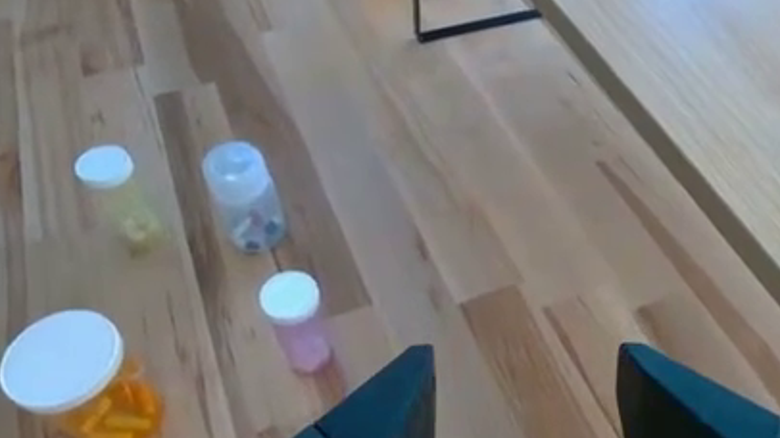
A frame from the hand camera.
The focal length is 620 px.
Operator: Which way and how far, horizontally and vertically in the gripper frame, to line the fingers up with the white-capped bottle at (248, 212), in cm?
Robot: left by 13.7 cm, then down by 3.7 cm
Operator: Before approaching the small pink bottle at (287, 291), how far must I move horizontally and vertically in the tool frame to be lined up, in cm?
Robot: left by 9.8 cm, then down by 5.6 cm
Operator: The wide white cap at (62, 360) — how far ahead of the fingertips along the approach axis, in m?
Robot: about 0.128 m
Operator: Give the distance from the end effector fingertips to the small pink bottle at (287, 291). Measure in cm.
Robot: about 20.2 cm
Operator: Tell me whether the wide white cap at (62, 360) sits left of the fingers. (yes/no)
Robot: yes
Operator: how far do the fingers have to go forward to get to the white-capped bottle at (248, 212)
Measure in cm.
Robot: about 23.5 cm
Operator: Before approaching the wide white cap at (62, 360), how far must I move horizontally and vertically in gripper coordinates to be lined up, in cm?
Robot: left by 18.2 cm, then down by 7.0 cm
